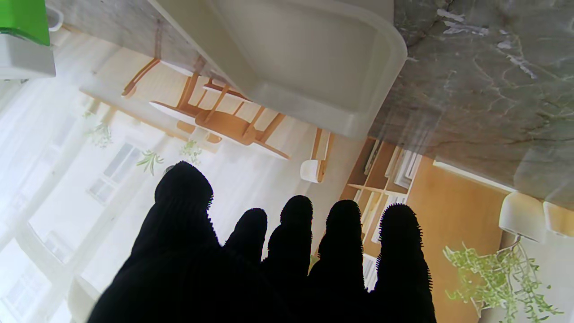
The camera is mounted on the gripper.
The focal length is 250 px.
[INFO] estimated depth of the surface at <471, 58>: 18.4 cm
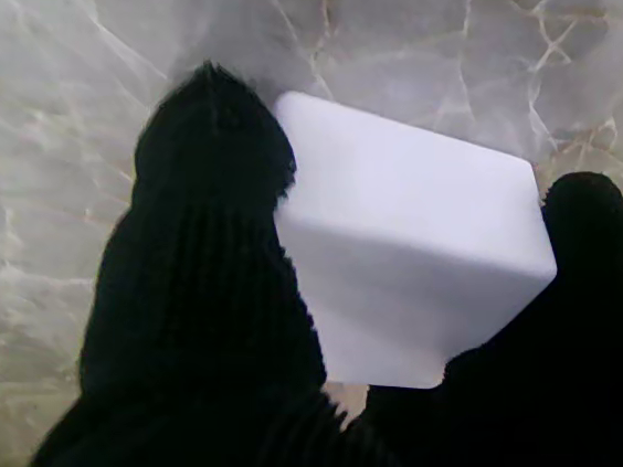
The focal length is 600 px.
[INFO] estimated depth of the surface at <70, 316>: 18.1 cm
